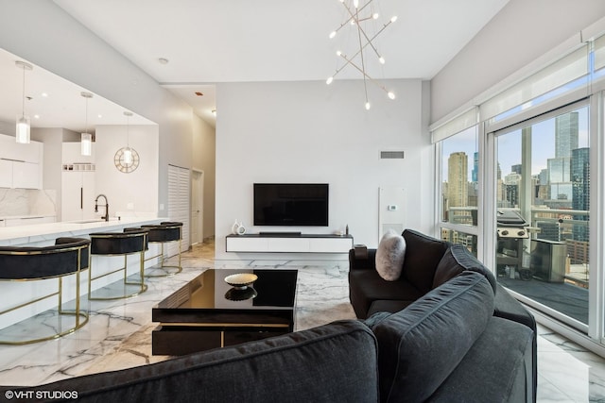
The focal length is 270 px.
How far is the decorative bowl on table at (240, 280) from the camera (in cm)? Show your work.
Edges: (224, 279), (257, 278)
Real size ≈ 28.5 cm
Apparent size = √((257 - 224)² + (279 - 278)²) = 33 px
Depth = focal length · real size / apparent size = 270 · 28.5 / 33 = 233.2 cm
